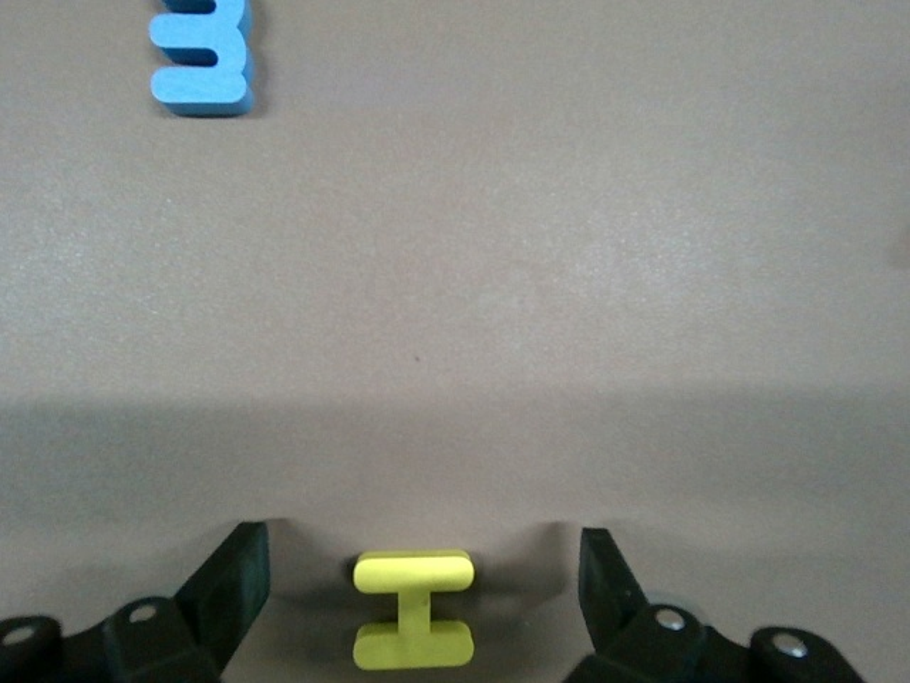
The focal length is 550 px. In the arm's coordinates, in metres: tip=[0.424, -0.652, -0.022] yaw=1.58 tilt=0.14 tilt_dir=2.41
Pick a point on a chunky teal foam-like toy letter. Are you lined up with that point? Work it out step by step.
Chunky teal foam-like toy letter: at (204, 34)
Going straight down, the gripper lands at: (424, 556)
Error right in the image ≈ -0.055 m
Error up in the image ≈ 0.143 m
Image right, in the arm's axes = (cos(yaw), sin(yaw)) = (cos(1.58), sin(1.58)) = (-0.009, 1.000)
Image up, in the arm's axes = (-sin(yaw), cos(yaw)) = (-1.000, -0.009)
Move = error right × image right + error up × image up = -0.055 × (-0.009, 1.000) + 0.143 × (-1.000, -0.009) = (-0.143, -0.056) m
Goal = tip + move = (0.424, -0.652) + (-0.143, -0.056) = (0.281, -0.708) m
Distance to move = √((-0.143)² + (-0.056)²) = 0.154 m
Lined up (within 0.02 m)? 0.154 ≥ 0.02, so no
